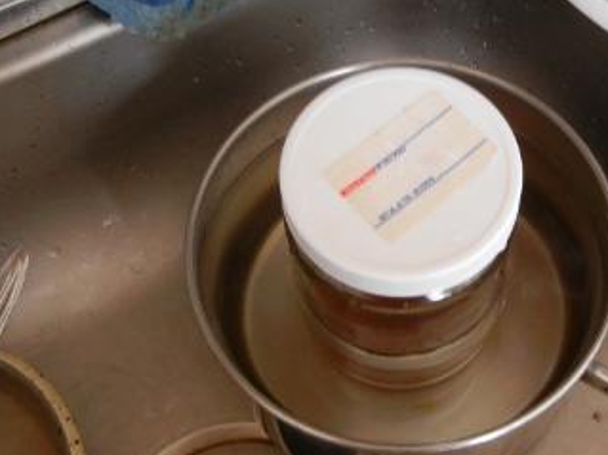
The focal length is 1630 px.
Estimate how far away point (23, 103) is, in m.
0.702
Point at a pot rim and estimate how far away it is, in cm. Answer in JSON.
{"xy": [441, 444], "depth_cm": 61.2}
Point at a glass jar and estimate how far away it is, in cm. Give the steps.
Location: (403, 223)
Edge pixels: (399, 67), (403, 387)
Apparent span = sqrt((403 - 399)^2 + (387 - 67)^2) = 320 px
Real span ≈ 12.6 cm
Distance from the camera = focal length * real span / apparent span = 1630 * 12.6 / 320 = 64.2 cm
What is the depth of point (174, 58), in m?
0.734
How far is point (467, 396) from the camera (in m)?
0.723
